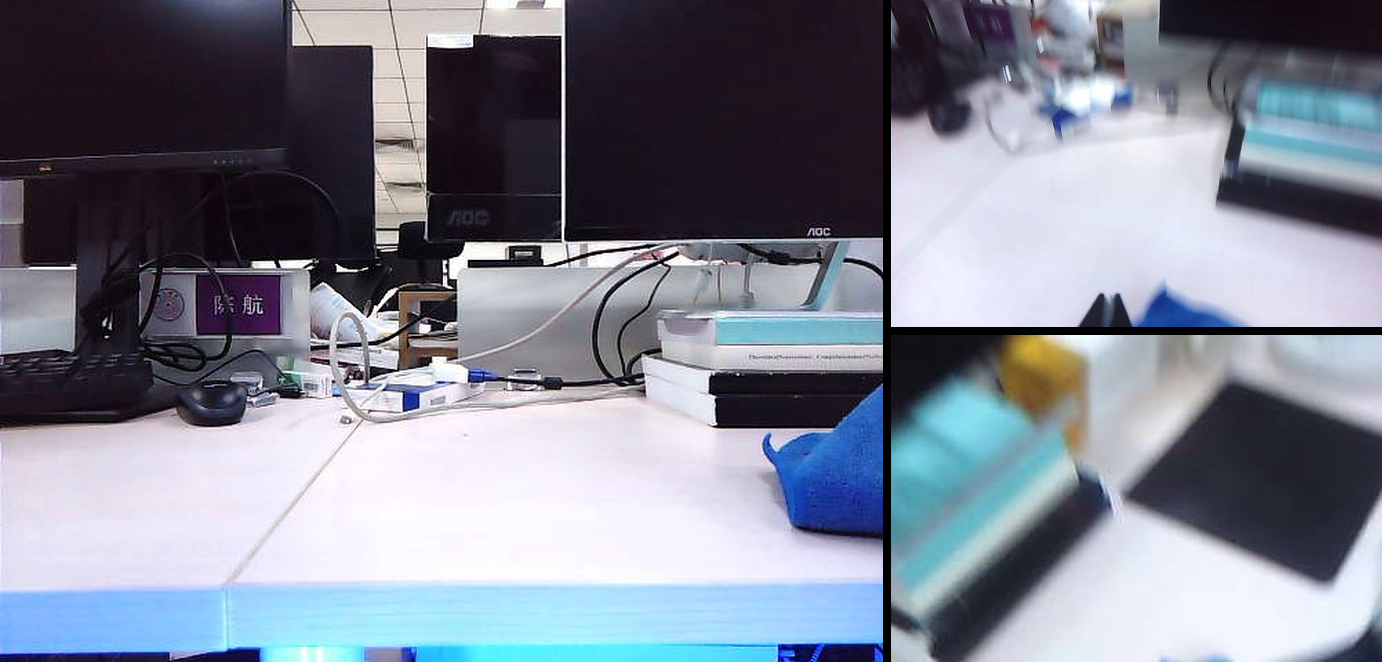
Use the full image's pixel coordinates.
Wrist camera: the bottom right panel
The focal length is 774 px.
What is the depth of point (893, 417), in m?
0.677
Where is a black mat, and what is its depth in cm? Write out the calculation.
Location: (1266, 478)
Edge pixels: (1181, 432), (1371, 513)
Size in pixels = √((1371 − 1181)² + (513 − 432)²) = 207 px
Physical size ≈ 26.3 cm
Depth = focal length × physical size ÷ size in pixels = 774 × 26.3 ÷ 207 = 98.3 cm
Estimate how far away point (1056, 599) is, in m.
0.813
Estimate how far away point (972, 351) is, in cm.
73.0
